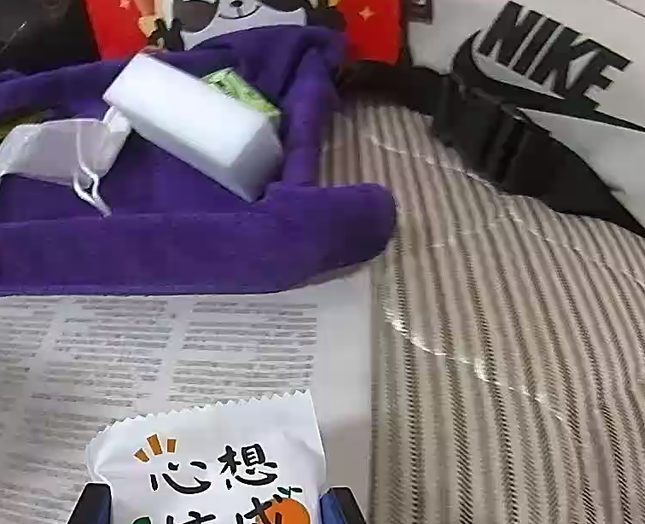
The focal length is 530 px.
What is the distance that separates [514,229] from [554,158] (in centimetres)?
5.2

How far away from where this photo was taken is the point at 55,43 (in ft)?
1.18

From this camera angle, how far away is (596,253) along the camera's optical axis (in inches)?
9.83

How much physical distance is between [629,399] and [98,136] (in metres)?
0.28

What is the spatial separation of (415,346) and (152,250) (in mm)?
111

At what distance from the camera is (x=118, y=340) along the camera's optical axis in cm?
19.9

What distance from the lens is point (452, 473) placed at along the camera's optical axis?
158 mm

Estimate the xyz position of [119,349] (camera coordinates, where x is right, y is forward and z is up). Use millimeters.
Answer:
(-80, 195, -34)

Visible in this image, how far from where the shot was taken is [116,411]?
0.568 ft

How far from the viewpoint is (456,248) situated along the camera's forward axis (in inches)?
9.63

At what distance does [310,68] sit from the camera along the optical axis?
1.049ft

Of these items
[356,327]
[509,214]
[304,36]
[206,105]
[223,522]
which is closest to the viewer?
[223,522]

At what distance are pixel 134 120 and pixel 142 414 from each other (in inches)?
5.97

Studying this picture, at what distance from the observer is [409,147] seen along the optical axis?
31.9cm

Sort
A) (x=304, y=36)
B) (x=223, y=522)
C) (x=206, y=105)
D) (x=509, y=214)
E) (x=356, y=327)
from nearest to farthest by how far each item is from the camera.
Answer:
(x=223, y=522)
(x=356, y=327)
(x=206, y=105)
(x=509, y=214)
(x=304, y=36)

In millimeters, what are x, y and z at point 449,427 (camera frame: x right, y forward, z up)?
(45, 171, -54)

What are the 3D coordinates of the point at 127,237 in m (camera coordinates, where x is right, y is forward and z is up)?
(-0.078, 0.202, 0.011)

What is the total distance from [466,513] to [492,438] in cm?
3.0

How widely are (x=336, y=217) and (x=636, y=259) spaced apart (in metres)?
0.17

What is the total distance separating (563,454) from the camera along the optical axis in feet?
0.54

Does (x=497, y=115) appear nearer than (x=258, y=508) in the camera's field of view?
No

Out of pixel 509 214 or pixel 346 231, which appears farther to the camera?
pixel 509 214

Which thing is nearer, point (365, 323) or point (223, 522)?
point (223, 522)
